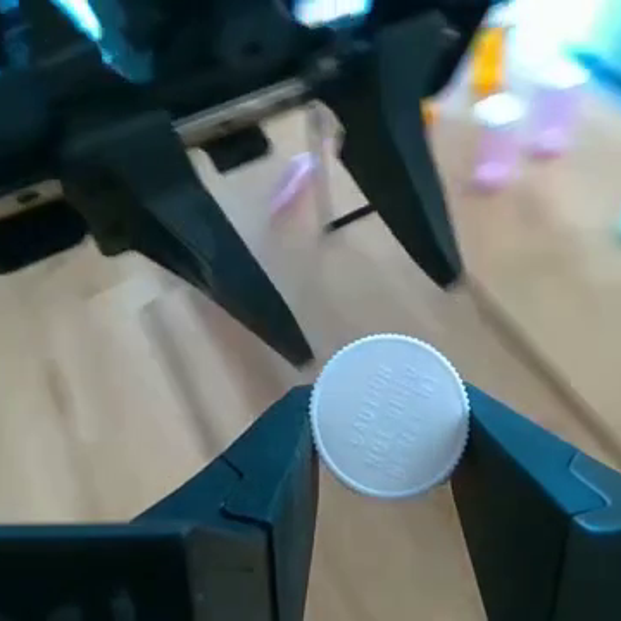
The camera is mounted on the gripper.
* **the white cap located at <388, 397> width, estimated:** 2.5 cm.
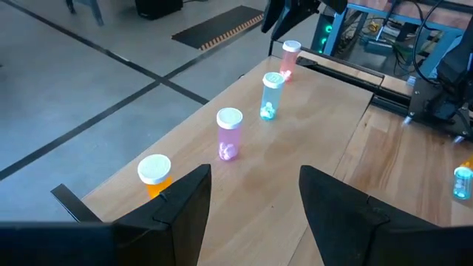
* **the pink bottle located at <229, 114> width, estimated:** 2.3 cm.
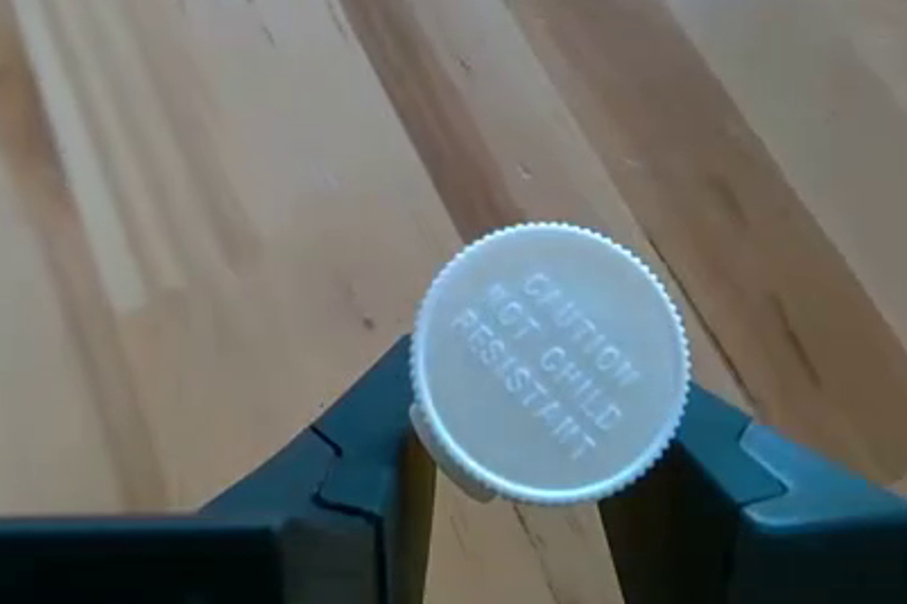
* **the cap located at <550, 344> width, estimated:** 2.6 cm.
